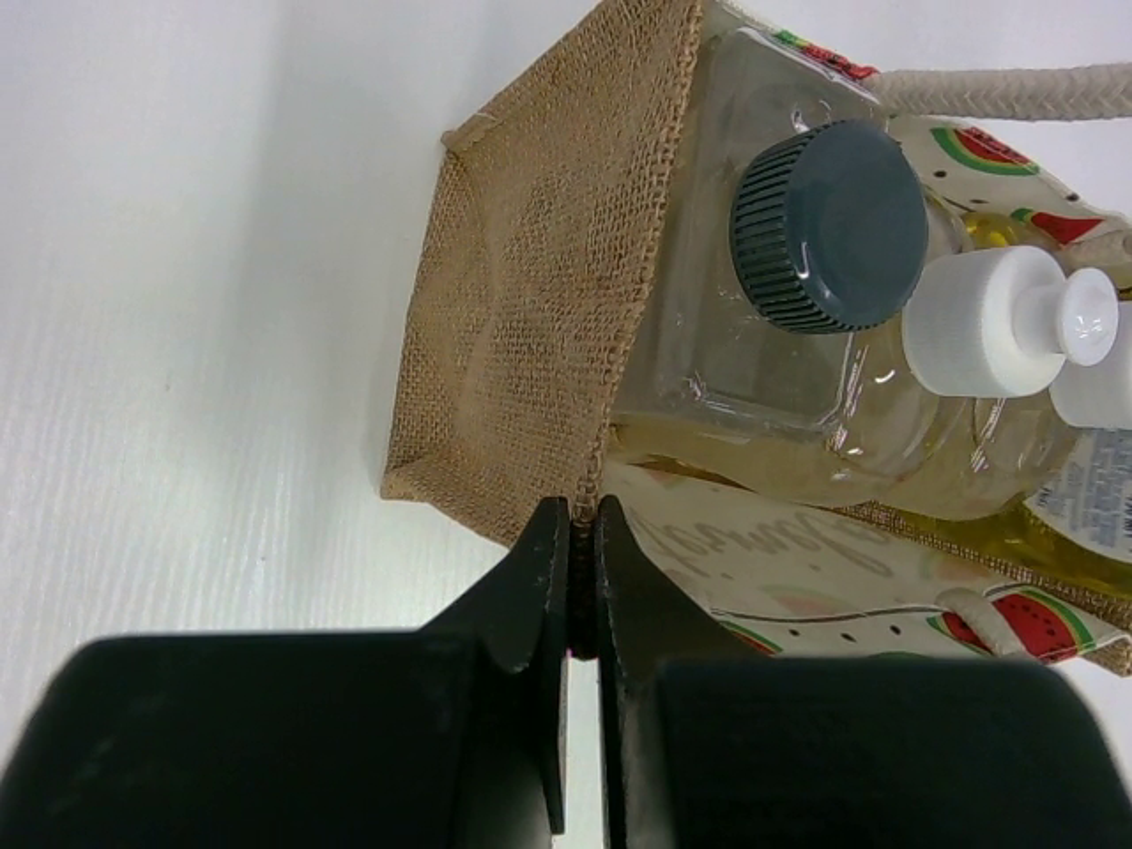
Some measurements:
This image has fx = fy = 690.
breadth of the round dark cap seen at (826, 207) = 1.4 inches
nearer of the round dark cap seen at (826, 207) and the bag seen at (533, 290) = the round dark cap
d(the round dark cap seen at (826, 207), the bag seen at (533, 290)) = 3.1 inches
